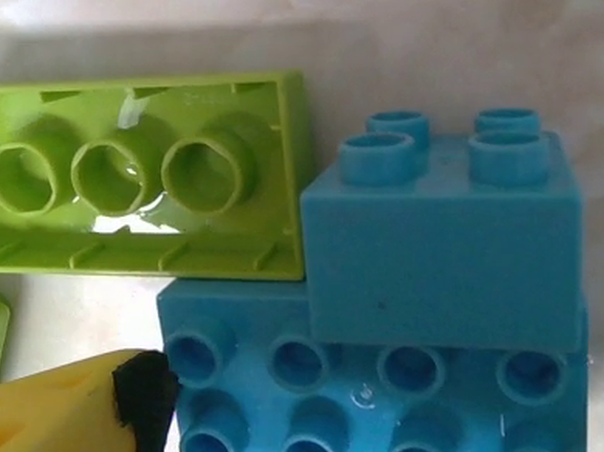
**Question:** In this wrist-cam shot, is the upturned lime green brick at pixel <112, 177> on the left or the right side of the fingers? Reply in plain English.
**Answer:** The side of the gripper that the upturned lime green brick at pixel <112, 177> is on is the left.

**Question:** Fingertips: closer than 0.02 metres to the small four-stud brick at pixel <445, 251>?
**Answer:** no

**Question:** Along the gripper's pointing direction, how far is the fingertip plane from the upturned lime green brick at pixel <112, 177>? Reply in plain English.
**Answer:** Projected onto the approach axis, the distance from the fingertips to the upturned lime green brick at pixel <112, 177> comes to 2.1 centimetres.

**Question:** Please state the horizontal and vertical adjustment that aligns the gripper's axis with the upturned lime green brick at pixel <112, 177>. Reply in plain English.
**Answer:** Aligning the claw with the upturned lime green brick at pixel <112, 177> in the gripper frame takes 4.7 centimetres left and 2.4 centimetres up.

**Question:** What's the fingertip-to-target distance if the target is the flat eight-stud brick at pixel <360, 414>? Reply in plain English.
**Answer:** Measured from the fingertips, the flat eight-stud brick at pixel <360, 414> is 0.7 centimetres away.

